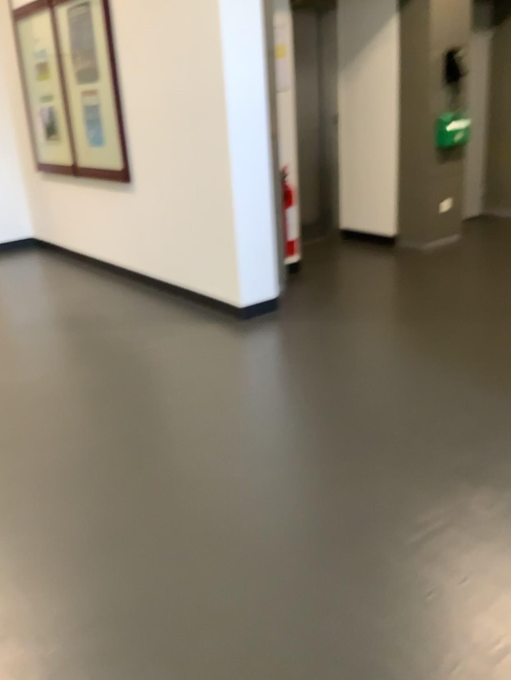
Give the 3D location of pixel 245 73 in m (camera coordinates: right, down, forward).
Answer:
(-0.06, -1.56, 3.81)

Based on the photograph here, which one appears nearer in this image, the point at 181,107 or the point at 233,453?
the point at 233,453

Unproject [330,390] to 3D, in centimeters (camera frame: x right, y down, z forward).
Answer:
(37, 25, 323)

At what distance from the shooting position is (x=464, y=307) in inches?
170

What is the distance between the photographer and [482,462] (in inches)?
99.9

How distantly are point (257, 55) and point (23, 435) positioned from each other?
252 cm

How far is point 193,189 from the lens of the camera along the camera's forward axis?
4208 millimetres

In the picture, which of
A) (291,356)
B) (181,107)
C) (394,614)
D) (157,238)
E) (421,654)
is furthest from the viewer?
(157,238)

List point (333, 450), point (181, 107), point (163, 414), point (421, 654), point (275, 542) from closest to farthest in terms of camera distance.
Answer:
point (421, 654)
point (275, 542)
point (333, 450)
point (163, 414)
point (181, 107)

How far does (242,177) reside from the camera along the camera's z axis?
3.98 metres

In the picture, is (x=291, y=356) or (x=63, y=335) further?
(x=63, y=335)

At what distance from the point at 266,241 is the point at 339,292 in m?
0.73

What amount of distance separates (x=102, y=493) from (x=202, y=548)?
0.52 metres

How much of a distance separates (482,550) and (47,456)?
173 centimetres

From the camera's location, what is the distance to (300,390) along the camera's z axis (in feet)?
10.6

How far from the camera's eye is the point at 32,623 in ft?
6.11

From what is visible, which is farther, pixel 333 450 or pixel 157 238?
pixel 157 238

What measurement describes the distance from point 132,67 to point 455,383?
3.01 meters

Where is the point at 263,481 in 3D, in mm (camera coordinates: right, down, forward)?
(31, 535, 2493)

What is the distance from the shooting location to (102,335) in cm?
412

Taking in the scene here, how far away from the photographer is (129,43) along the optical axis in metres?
4.38

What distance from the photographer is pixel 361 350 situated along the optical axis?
145 inches

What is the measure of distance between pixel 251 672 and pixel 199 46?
3318 millimetres
